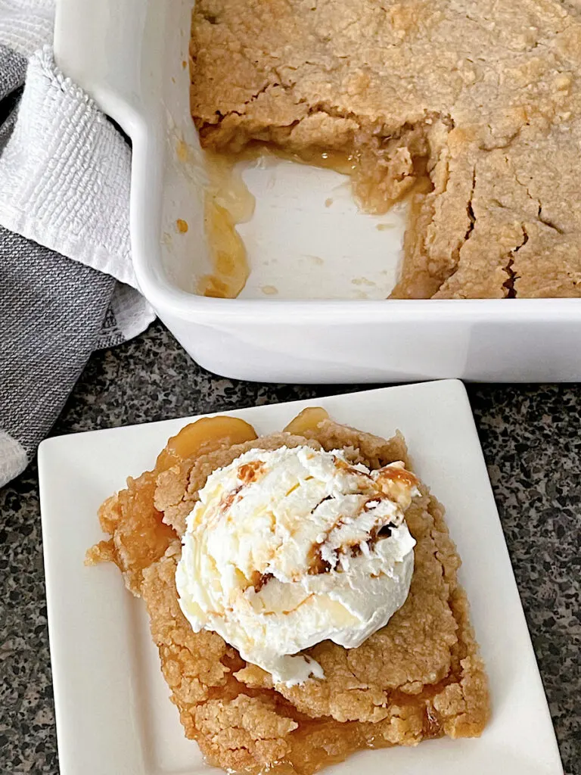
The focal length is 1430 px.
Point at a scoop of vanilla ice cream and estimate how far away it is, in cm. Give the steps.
Position in the image: (296, 555)
Endpoints: (183, 611), (415, 493)
Span in pixels = √((415 − 183)² + (611 − 493)²) = 260 px
Actual span ≈ 6.4 cm
Distance = focal length × actual span / span in pixels = 1430 × 6.4 / 260 = 35.2 cm
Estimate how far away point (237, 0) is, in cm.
43.3
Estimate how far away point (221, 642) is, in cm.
35.7
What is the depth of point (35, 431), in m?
0.404
